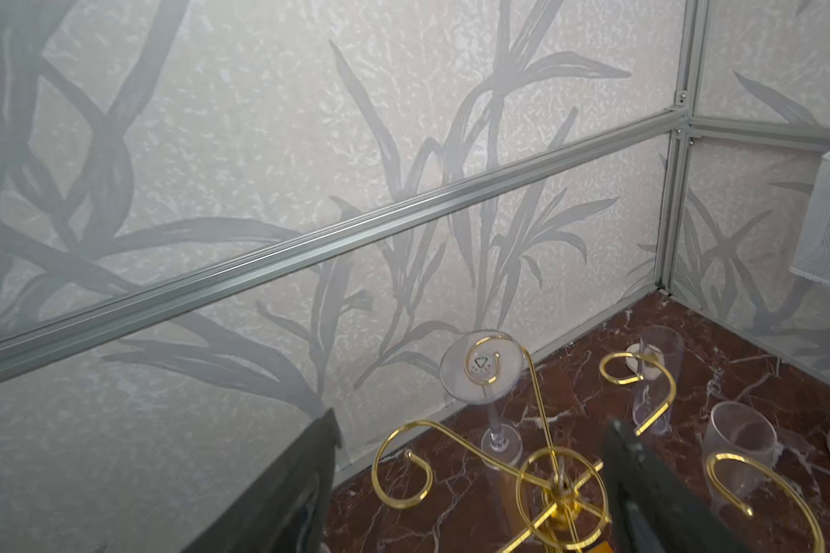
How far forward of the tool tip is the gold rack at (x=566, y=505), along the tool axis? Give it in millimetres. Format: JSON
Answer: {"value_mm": 63}
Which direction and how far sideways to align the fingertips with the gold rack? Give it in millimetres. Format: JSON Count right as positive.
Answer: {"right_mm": 61}
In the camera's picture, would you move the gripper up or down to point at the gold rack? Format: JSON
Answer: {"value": "down"}
